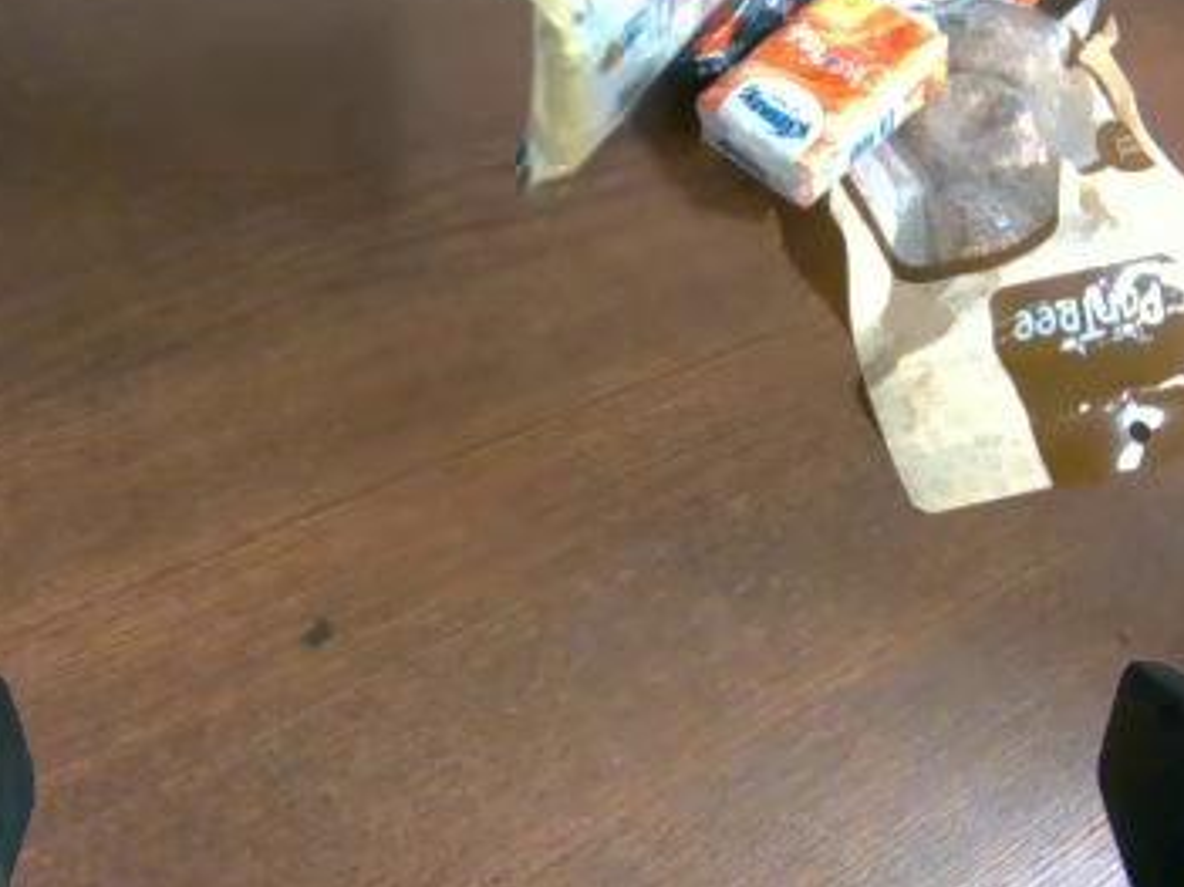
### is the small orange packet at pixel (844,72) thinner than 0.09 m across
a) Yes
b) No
a

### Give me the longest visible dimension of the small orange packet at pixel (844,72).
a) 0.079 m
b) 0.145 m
a

